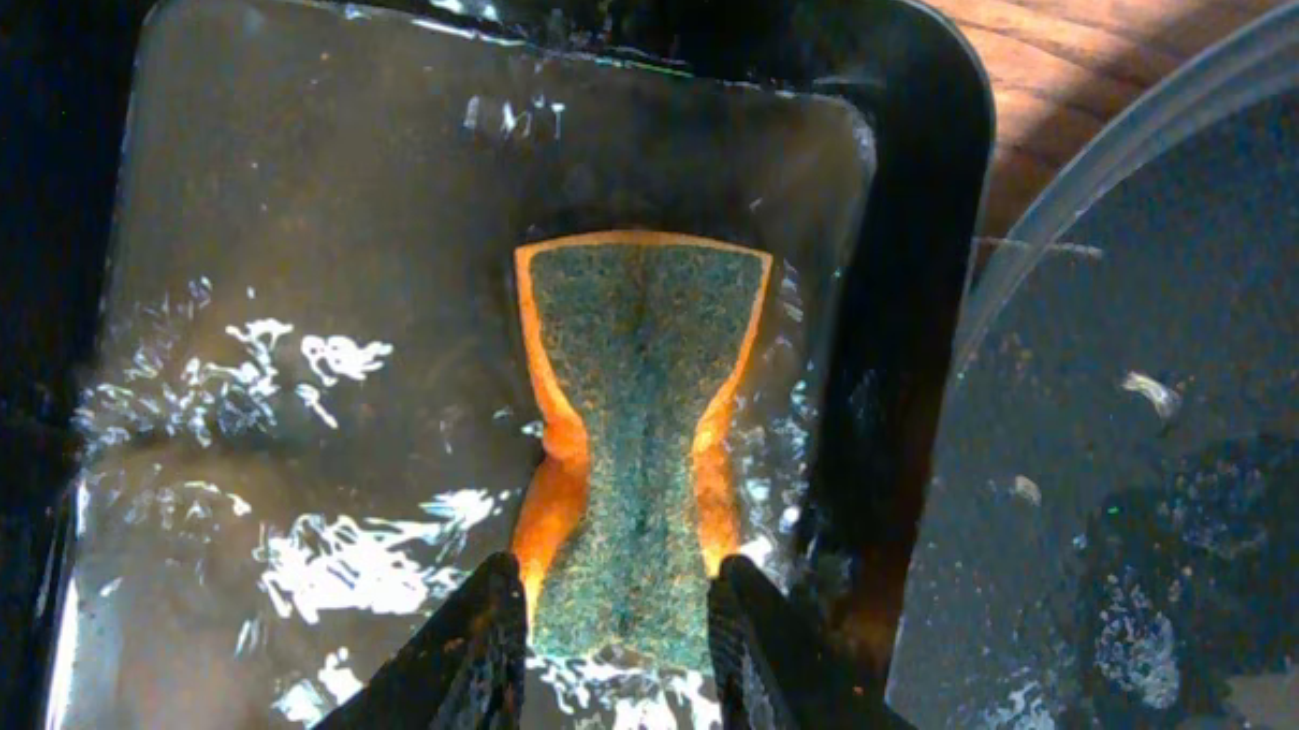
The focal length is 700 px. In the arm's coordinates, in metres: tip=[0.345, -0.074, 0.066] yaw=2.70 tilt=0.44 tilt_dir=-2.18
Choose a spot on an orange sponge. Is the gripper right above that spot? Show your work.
Orange sponge: at (645, 411)
Where the gripper would land: (598, 514)
Error right in the image ≈ 0.009 m
Error up in the image ≈ 0.020 m
Image right, in the arm's axes = (cos(yaw), sin(yaw)) = (cos(2.70), sin(2.70)) = (-0.904, 0.427)
Image up, in the arm's axes = (-sin(yaw), cos(yaw)) = (-0.427, -0.904)
Move = error right * image right + error up * image up = 0.009 * (-0.904, 0.427) + 0.020 * (-0.427, -0.904) = (-0.017, -0.014) m
Target = tip + move = (0.345, -0.074) + (-0.017, -0.014) = (0.328, -0.088) m
Length of the move = sqrt((-0.017)^2 + (-0.014)^2) = 0.022 m
Lined up (within 0.02 m)? 0.022 >= 0.02, so no
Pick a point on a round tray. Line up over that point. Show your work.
Round tray: at (1139, 441)
Where the gripper would land: (598, 514)
Error right in the image ≈ 0.138 m
Error up in the image ≈ 0.010 m
Image right, in the arm's axes = (cos(yaw), sin(yaw)) = (cos(2.70), sin(2.70)) = (-0.904, 0.427)
Image up, in the arm's axes = (-sin(yaw), cos(yaw)) = (-0.427, -0.904)
Move = error right * image right + error up * image up = 0.138 * (-0.904, 0.427) + 0.010 * (-0.427, -0.904) = (-0.129, 0.050) m
Target = tip + move = (0.345, -0.074) + (-0.129, 0.050) = (0.216, -0.024) m
Length of the move = sqrt((-0.129)^2 + 0.050^2) = 0.138 m
Lined up before moving (within 0.02 m)? 0.138 >= 0.02, so no
